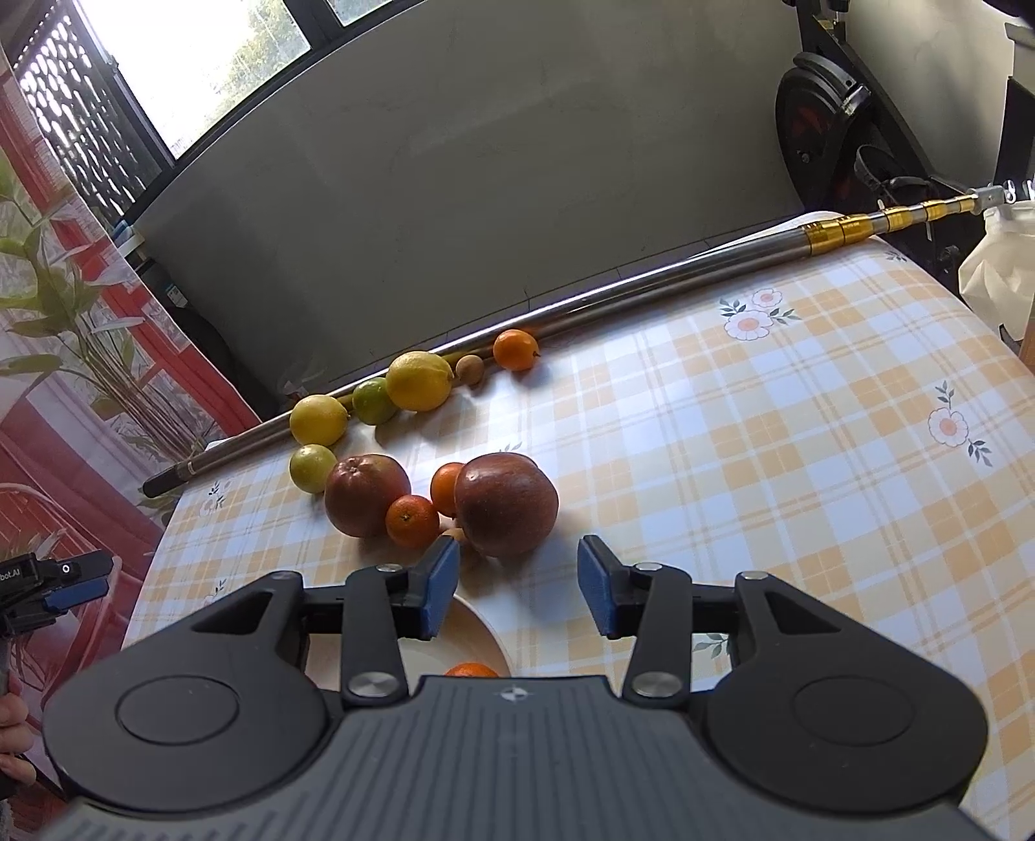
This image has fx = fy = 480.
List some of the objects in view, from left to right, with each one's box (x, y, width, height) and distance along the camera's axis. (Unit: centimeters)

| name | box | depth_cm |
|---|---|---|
| yellow lemon | [289, 395, 60, 52] | 46.0 |
| yellow lemon | [289, 444, 48, 50] | 41.7 |
| white plate | [305, 596, 207, 95] | 26.2 |
| reddish-brown round fruit | [324, 454, 87, 84] | 33.4 |
| green lime | [353, 377, 45, 49] | 45.3 |
| orange fruit | [385, 494, 56, 55] | 32.2 |
| yellow lemon | [386, 351, 67, 60] | 42.2 |
| orange fruit | [430, 463, 34, 55] | 33.0 |
| reddish-brown round fruit | [455, 453, 104, 105] | 26.5 |
| small brown round fruit | [455, 355, 30, 32] | 43.9 |
| orange fruit | [493, 329, 46, 42] | 41.6 |

